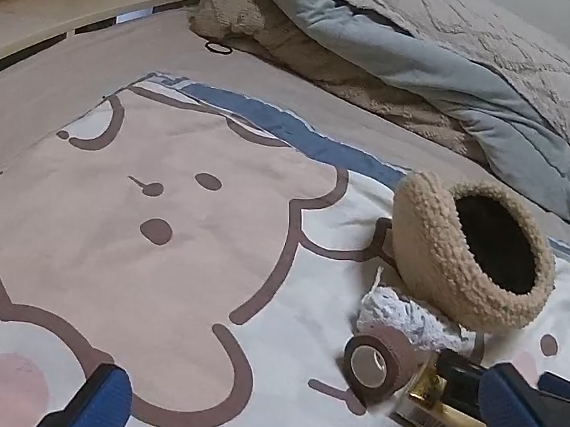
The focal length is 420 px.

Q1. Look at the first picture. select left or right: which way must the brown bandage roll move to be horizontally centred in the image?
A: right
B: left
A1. B

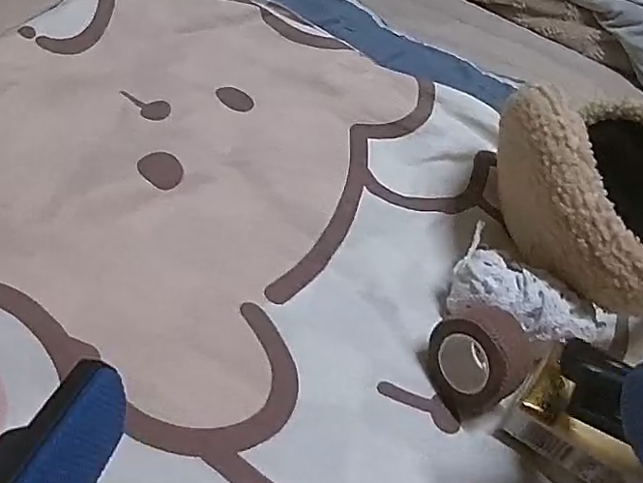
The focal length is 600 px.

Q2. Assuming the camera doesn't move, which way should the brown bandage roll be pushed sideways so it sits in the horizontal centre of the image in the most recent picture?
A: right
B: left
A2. B

